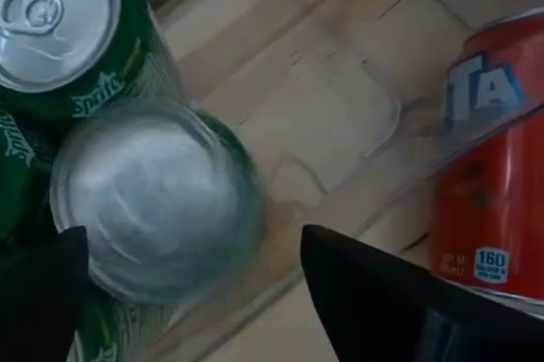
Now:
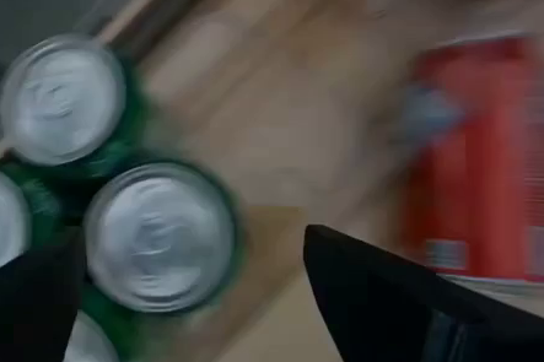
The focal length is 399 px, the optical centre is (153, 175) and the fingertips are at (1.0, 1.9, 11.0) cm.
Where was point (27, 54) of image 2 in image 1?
out of view
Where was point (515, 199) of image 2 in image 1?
out of view
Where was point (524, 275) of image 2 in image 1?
out of view
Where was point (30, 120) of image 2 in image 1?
[4, 37]
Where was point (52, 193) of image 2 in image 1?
[23, 134]
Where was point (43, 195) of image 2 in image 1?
[13, 135]
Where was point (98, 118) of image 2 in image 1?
[88, 41]
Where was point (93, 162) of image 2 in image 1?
[75, 97]
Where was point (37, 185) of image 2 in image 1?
[7, 123]
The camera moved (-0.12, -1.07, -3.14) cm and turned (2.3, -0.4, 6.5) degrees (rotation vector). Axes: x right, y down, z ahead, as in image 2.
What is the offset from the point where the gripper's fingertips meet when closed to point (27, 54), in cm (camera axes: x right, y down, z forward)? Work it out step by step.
Same point in image 1: out of view, so can't triangulate
Depth ≈ 16.8 cm
Right of the camera = (x − centre x) × depth ÷ focal length = (27 − 153) × 16.8 ÷ 399 = -5.3 cm
Down from the camera = (y − centre y) × depth ÷ focal length = (54 − 175) × 16.8 ÷ 399 = -5.1 cm
Offset = (right, down, depth) − fingertips = (-5.3, -5.1, 16.8) − (1.0, 1.9, 11.0) = (-6.3, -7.0, 5.8) cm
If I closed now, would that point be between the fingertips? no
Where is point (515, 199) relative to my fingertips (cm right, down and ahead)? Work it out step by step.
Same point in image 1: out of view, so can't triangulate
Depth ≈ 18.3 cm
Right of the camera ≈ 16.8 cm
Down from the camera ≈ 1.1 cm
Offset = (right, down, depth) − fingertips = (16.8, 1.1, 18.3) − (1.0, 1.9, 11.0) = (15.8, -0.8, 7.3) cm
If I closed now, would that point be between the fingertips? no
